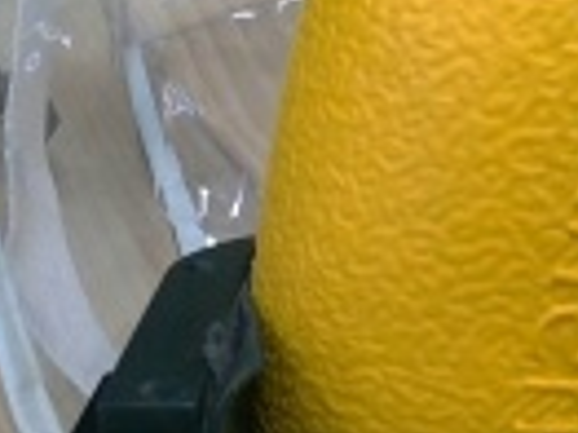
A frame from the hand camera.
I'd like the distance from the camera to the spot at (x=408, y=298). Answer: 7.2 cm.
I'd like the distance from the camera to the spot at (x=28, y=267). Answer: 24.6 cm.
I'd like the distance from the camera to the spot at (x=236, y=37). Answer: 44.0 cm.
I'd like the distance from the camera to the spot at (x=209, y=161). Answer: 40.2 cm.
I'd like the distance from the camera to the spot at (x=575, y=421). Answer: 7.3 cm.
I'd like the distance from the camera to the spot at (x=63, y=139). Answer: 42.2 cm.
